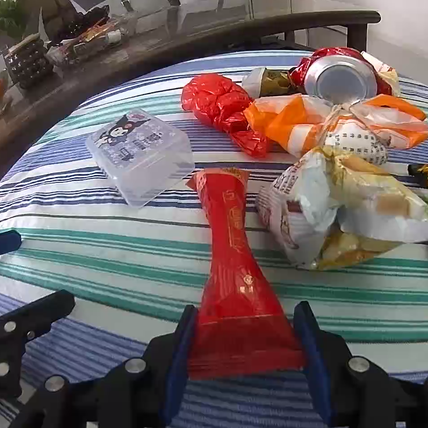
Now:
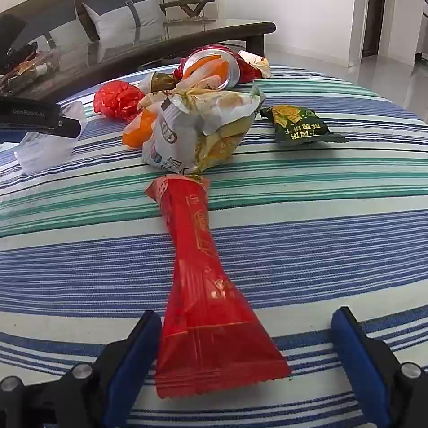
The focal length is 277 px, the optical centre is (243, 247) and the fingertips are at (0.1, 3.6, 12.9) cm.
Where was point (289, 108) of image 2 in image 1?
out of view
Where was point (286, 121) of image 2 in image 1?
out of view
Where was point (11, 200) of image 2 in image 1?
[71, 232]
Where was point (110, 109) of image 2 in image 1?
[207, 116]
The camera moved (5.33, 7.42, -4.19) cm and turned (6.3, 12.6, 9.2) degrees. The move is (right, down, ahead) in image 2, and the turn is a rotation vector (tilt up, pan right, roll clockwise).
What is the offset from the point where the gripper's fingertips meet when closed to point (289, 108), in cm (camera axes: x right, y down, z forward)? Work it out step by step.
Match in image 1: out of view, so can't triangulate
Depth: about 22.2 cm
Right of the camera: about 4.1 cm
Down from the camera: about -12.4 cm
From the fingertips = (right, down, depth) - fingertips = (4.1, -12.4, 22.2) - (0.1, 3.6, 12.9) = (4.0, -16.0, 9.3) cm
If I closed now, would that point be between the fingertips? no
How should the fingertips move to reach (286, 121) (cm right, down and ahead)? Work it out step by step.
Match in image 1: out of view, so can't triangulate
Depth: about 20.9 cm
Right of the camera: about 3.5 cm
Down from the camera: about -10.3 cm
From the fingertips = (right, down, depth) - fingertips = (3.5, -10.3, 20.9) - (0.1, 3.6, 12.9) = (3.4, -13.9, 8.0) cm
If I closed now, would that point be between the fingertips? no
